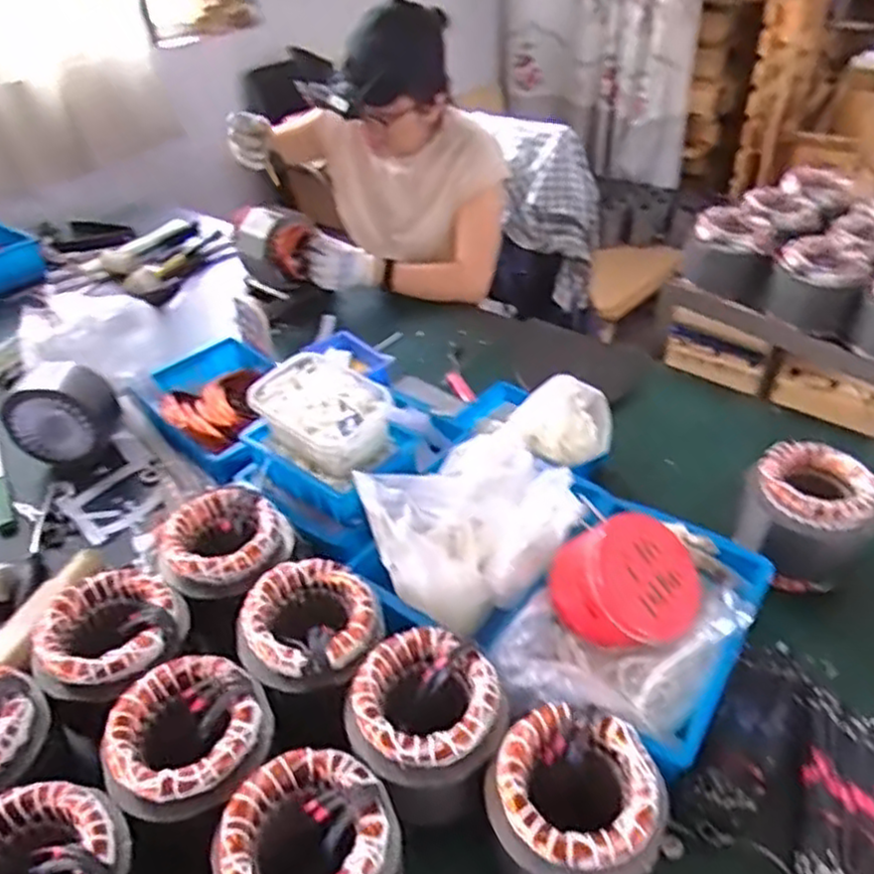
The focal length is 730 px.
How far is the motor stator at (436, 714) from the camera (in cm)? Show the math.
Edges: (426, 626), (426, 827)
Actual span ≈ 19.3 cm
Span in pixels = 827 − 626 = 201 px
Depth = focal length × actual span ÷ span in pixels = 730 × 19.3 ÷ 201 = 70.1 cm
